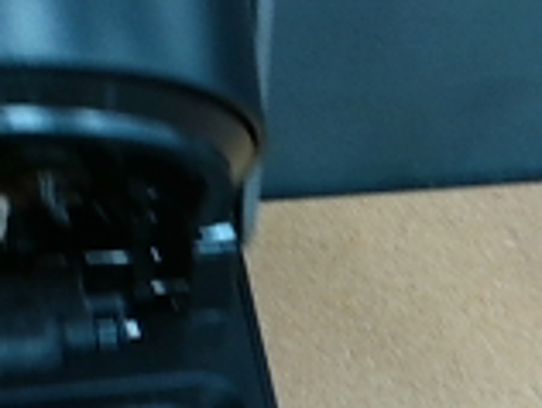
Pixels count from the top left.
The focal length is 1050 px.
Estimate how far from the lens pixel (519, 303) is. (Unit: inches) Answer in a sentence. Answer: The depth of pixel (519, 303) is 24.9 inches.
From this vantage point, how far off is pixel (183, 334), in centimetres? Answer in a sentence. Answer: In this image, the depth of pixel (183, 334) is roughly 25.5 centimetres.
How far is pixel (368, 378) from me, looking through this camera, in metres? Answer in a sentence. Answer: The distance between the lens and pixel (368, 378) is 0.580 metres.
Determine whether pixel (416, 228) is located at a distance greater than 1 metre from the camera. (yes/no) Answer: No.
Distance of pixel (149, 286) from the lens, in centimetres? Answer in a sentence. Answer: The camera sees pixel (149, 286) at a depth of 26.5 centimetres.
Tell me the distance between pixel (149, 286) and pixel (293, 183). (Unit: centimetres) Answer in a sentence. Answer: The 3D distance between pixel (149, 286) and pixel (293, 183) comes to 42.3 centimetres.
